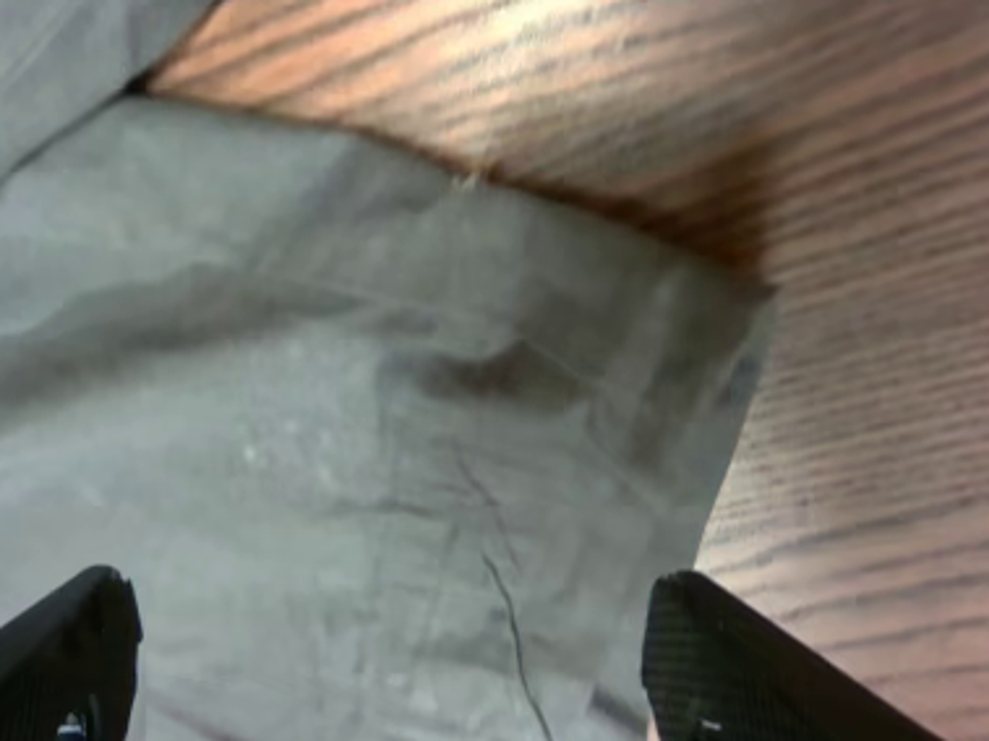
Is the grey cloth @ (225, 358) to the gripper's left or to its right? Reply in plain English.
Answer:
Going by the photo, left.
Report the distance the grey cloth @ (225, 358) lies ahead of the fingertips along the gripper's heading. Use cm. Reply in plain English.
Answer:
It's 10.4 cm.
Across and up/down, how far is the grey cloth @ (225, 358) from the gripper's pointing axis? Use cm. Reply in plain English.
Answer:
Go 3.9 cm to the left and 2.3 cm down.
